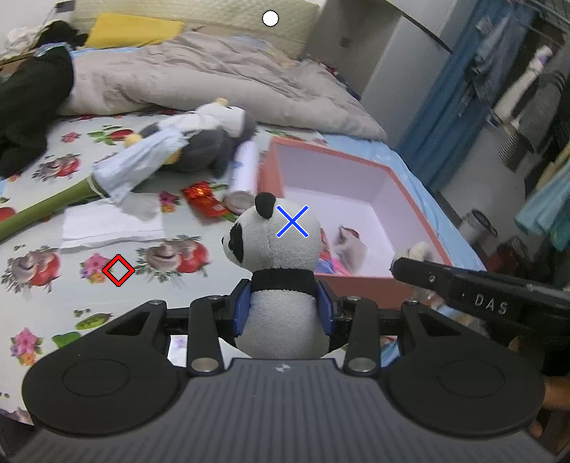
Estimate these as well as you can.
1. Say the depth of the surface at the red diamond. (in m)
0.338 m.
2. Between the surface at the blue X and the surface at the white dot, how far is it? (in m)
2.080 m.
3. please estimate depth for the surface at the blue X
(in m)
0.146 m.
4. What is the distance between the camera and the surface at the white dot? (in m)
1.551 m.
